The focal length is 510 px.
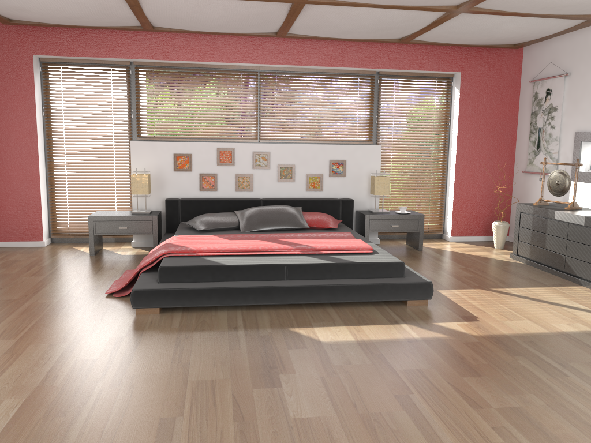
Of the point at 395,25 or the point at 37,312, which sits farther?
the point at 395,25

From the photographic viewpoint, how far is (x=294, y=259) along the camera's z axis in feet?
12.9

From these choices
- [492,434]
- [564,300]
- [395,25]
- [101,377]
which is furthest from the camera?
[395,25]

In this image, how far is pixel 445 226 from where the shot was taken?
22.0 feet

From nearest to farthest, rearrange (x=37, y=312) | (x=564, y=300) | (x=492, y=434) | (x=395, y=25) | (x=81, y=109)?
1. (x=492, y=434)
2. (x=37, y=312)
3. (x=564, y=300)
4. (x=395, y=25)
5. (x=81, y=109)

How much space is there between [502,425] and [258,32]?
4.60 m

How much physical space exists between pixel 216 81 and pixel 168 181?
1329mm

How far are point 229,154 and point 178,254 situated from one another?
2156 mm

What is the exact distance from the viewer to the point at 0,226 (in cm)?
572

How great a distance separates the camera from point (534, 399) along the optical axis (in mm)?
2438

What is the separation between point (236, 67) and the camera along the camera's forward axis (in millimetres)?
5990

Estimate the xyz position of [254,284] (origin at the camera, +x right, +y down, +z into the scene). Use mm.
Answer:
(-292, 453, 3672)

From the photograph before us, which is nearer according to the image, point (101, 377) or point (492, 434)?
point (492, 434)

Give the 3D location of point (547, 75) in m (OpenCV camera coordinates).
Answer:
(2.89, -1.68, 5.86)

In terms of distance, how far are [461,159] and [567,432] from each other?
4.66 metres

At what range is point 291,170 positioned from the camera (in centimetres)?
600

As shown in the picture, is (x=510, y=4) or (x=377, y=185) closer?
(x=510, y=4)

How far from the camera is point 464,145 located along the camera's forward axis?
6.39m

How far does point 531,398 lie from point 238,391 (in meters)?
1.40

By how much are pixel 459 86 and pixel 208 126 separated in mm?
3107

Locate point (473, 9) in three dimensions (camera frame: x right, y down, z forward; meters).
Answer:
(1.54, -1.84, 4.43)

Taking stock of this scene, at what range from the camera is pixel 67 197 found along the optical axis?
6001 millimetres

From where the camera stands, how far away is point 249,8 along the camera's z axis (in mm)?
4458
